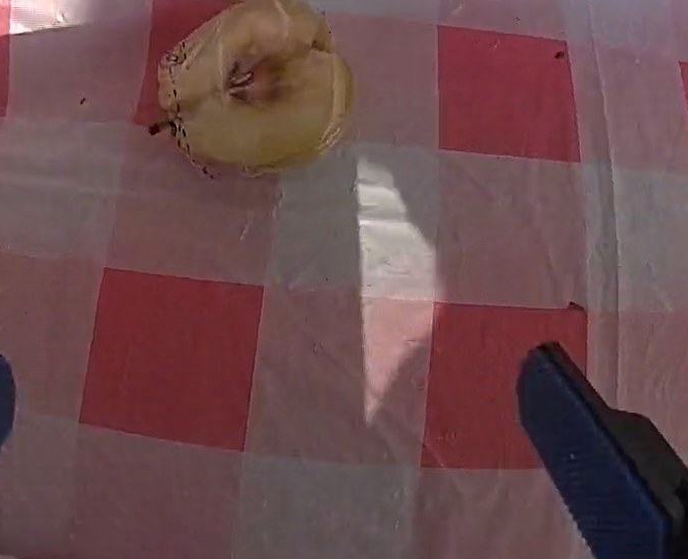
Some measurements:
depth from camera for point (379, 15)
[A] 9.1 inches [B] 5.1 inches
[A]
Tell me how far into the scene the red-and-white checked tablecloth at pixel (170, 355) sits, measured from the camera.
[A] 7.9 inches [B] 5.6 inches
[A]
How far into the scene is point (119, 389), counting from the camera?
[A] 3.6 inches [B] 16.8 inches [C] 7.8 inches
[C]
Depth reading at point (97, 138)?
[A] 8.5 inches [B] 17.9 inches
[A]
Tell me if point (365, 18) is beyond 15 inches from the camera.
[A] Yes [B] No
[B]
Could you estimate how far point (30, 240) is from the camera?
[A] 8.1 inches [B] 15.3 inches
[A]
